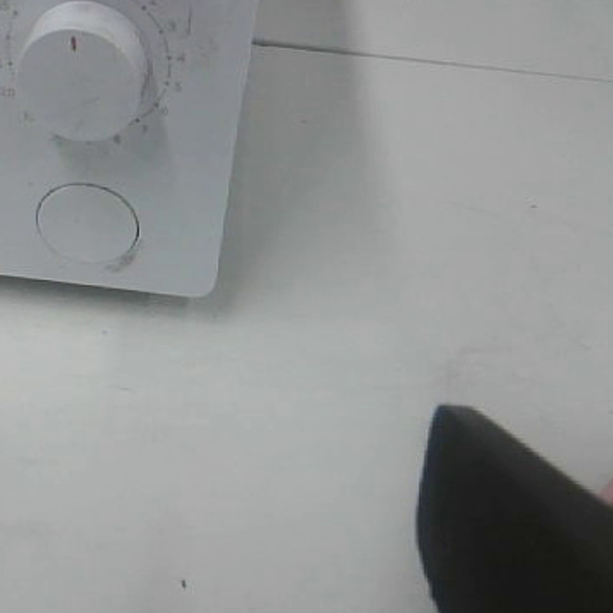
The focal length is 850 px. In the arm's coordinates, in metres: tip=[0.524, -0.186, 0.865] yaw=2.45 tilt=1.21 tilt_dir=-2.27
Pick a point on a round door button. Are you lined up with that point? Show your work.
Round door button: pixel (88, 227)
Going straight down, the gripper lands: below the picture
Gap right in the picture ≈ -0.025 m
Gap up in the picture ≈ 0.157 m
Picture right, in the arm's axes = (cos(yaw), sin(yaw)) = (cos(2.45), sin(2.45)) = (-0.770, 0.638)
Picture up, in the arm's axes = (-sin(yaw), cos(yaw)) = (-0.638, -0.770)
Move = gap right * picture right + gap up * picture up = -0.025 * (-0.770, 0.638) + 0.157 * (-0.638, -0.770) = (-0.081, -0.137) m
Goal = tip + move = (0.524, -0.186) + (-0.081, -0.137) = (0.443, -0.323) m
Length of the move = sqrt((-0.081)^2 + (-0.137)^2) = 0.159 m
Lined up (within 0.02 m)? 0.159 >= 0.02, so no
